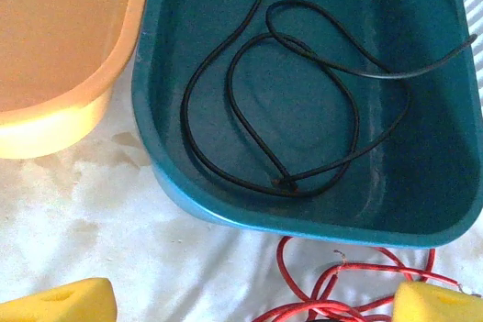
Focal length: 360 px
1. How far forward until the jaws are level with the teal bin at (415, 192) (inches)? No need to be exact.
4 inches in the pointing direction.
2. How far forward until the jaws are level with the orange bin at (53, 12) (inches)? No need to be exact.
5 inches in the pointing direction.
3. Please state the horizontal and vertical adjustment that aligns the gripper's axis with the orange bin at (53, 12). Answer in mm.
It's 104 millimetres left and 63 millimetres up.
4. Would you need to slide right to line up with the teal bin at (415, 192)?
yep
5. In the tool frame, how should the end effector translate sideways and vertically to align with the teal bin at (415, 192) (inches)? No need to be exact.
It's 4 inches right and 1 inch down in the gripper's frame.
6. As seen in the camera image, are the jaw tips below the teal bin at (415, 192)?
Yep.
